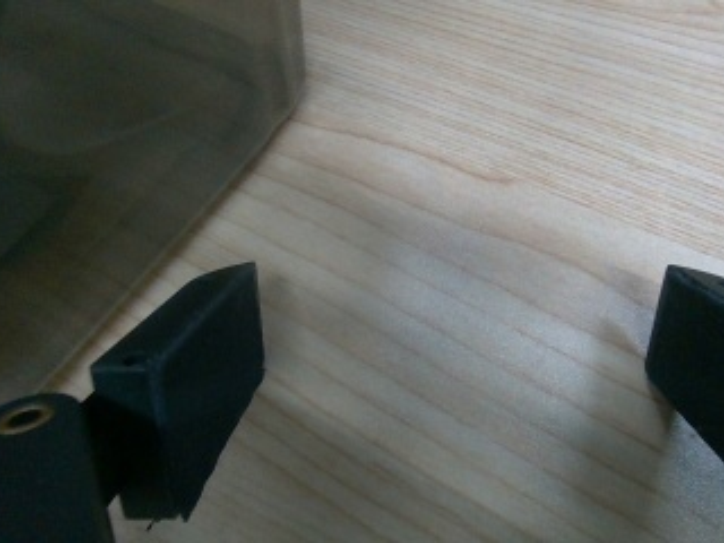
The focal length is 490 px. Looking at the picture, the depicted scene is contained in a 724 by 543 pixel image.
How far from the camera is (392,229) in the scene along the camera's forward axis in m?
0.116

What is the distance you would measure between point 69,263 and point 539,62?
13.4 centimetres

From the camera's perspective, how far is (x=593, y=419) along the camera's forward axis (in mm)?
92

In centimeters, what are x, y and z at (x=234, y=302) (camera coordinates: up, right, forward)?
(-0.5, -2.1, 8.2)

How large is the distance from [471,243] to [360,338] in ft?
0.112

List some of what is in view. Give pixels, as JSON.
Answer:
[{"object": "box wall", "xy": [98, 136]}]

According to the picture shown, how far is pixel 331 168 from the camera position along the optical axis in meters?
0.126

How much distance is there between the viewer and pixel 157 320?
0.240 feet

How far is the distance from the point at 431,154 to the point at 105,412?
9.3 centimetres

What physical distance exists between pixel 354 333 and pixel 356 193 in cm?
3.7

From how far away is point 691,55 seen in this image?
0.446 ft

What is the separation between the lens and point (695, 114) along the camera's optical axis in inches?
4.93

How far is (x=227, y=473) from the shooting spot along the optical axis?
9.5cm

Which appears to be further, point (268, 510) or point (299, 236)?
point (299, 236)

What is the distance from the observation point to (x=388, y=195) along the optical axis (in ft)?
0.397

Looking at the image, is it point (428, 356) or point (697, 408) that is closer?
point (697, 408)

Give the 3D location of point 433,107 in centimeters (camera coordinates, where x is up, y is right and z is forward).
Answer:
(4.5, 2.0, 13.4)

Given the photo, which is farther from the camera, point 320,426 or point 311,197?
point 311,197
